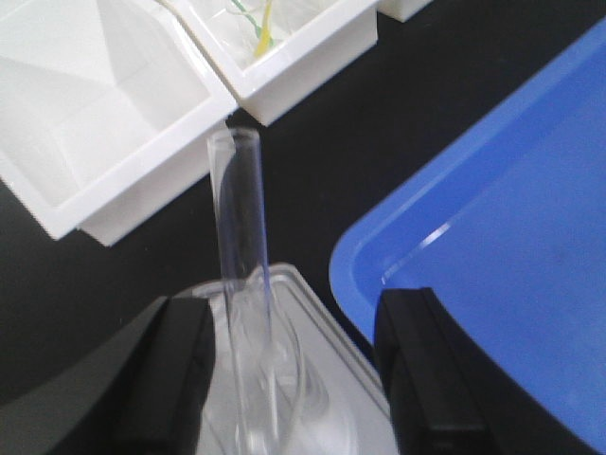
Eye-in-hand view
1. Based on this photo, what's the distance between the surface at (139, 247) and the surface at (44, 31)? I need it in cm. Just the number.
23.6
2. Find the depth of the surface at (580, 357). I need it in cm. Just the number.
22.7
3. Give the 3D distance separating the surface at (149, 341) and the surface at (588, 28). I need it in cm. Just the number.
38.9
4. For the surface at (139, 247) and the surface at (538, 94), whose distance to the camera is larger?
surface at (139, 247)
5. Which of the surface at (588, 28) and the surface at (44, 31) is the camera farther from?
surface at (44, 31)
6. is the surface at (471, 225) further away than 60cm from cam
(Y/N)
N
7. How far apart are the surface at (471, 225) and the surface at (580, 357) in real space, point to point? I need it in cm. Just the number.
8.9
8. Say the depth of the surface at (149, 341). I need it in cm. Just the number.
9.3
